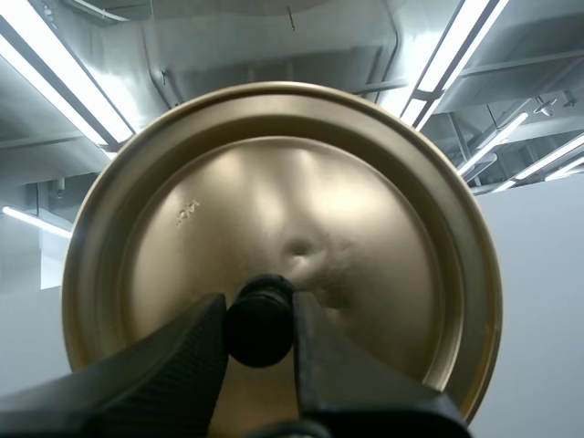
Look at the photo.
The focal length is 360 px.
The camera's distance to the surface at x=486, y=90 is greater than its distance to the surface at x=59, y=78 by one hundred fourteen centimetres.
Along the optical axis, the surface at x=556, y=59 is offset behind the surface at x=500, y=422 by two hundred seven centimetres.
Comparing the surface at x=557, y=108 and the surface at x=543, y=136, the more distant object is the surface at x=543, y=136.
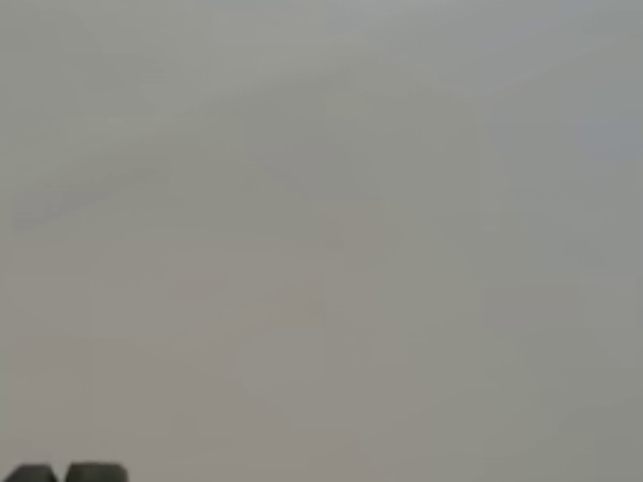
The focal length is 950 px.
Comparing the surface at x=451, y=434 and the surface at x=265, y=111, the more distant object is the surface at x=451, y=434.
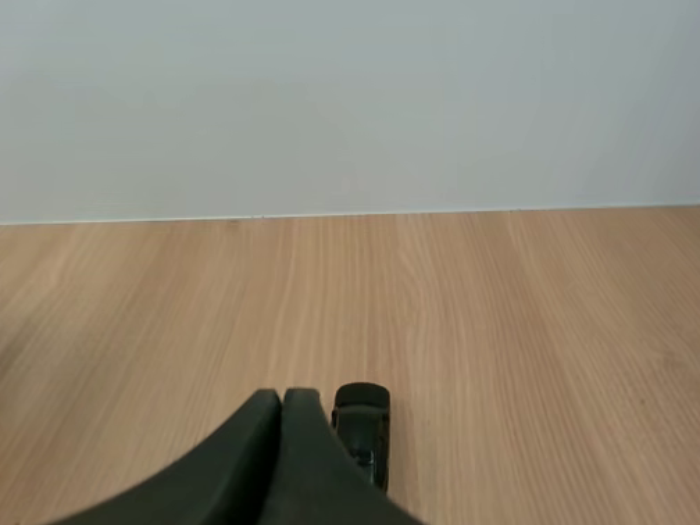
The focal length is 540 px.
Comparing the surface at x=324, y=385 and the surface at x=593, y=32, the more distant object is the surface at x=593, y=32.
